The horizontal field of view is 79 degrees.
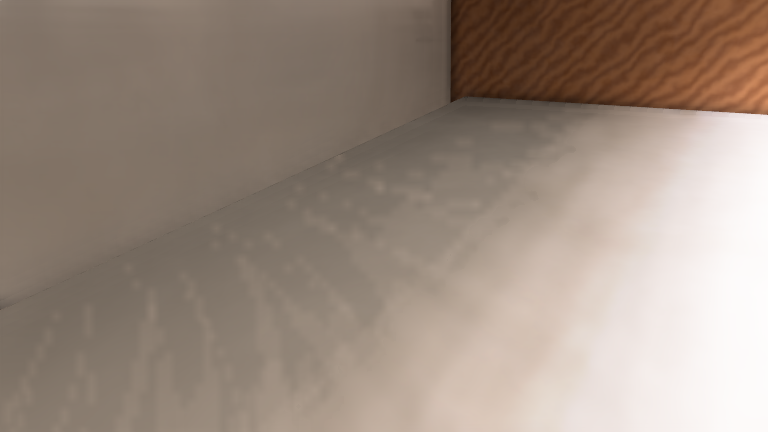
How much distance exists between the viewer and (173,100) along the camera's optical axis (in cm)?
70.3

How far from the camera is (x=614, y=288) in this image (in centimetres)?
49.7

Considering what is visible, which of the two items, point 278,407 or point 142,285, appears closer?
point 278,407

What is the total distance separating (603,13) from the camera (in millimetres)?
1191

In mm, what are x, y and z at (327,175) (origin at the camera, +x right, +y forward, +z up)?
(-105, 870, 75)

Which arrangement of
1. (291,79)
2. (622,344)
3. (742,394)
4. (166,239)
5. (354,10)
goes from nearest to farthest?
1. (742,394)
2. (622,344)
3. (166,239)
4. (291,79)
5. (354,10)

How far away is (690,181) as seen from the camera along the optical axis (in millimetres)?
752

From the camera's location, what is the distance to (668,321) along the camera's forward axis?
444 millimetres

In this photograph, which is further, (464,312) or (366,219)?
(366,219)

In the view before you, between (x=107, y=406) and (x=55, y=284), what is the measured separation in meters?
0.311

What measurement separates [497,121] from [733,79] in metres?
0.550

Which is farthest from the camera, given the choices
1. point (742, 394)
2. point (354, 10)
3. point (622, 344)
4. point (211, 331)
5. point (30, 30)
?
point (354, 10)

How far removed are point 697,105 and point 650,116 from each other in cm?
13.6

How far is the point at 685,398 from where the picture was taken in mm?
361

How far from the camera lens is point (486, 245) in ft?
1.958

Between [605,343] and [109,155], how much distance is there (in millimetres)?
646

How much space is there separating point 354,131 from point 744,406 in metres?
0.893

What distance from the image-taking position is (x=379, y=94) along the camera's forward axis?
1.162 meters

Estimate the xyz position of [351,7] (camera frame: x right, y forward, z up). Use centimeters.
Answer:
(-7.0, 100.9, 45.0)

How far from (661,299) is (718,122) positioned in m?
0.805

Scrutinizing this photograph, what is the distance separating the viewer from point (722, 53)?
109.4 centimetres

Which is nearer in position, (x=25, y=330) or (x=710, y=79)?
(x=25, y=330)

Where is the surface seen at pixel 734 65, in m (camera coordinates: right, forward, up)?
(0.818, 1.090, 0.351)
